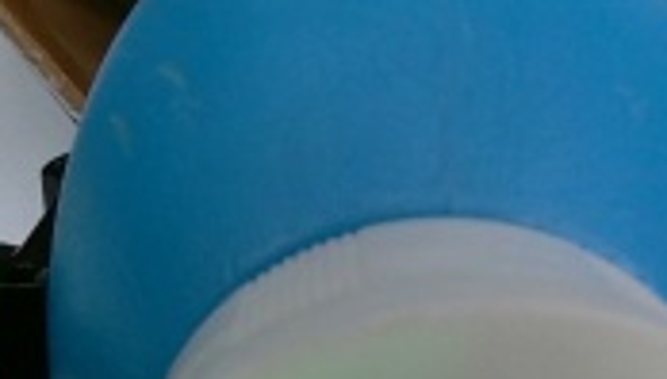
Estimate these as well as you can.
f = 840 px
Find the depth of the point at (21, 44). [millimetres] approximately 219 millimetres
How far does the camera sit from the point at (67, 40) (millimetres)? approximately 254 millimetres
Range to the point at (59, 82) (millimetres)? approximately 223 millimetres
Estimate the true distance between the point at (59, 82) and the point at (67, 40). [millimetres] approximately 36 millimetres
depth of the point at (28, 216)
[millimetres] approximately 403 millimetres
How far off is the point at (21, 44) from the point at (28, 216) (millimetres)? approximately 203 millimetres
